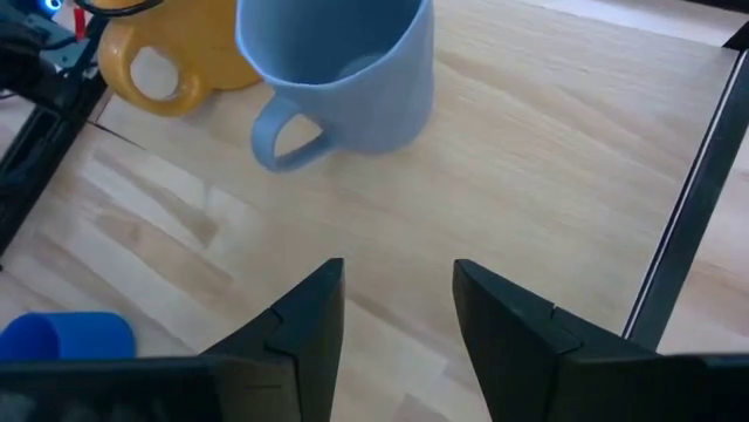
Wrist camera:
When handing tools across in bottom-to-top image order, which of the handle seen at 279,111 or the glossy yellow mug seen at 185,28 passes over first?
the handle

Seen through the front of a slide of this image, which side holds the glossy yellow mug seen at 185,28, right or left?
left

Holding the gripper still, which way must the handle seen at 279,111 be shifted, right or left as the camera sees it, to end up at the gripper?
right

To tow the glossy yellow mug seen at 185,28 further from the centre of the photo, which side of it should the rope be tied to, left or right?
left

